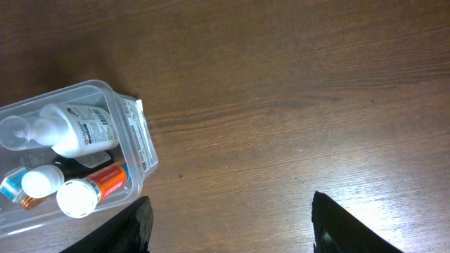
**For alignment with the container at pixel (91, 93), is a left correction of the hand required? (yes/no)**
Yes

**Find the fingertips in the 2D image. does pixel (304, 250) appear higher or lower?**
In the 2D image, pixel (304, 250) appears lower than the fingertips.

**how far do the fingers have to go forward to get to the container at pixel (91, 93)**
About 15.9 cm, forward only.

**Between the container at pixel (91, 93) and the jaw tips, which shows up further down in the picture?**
In the picture, the jaw tips appear further down.

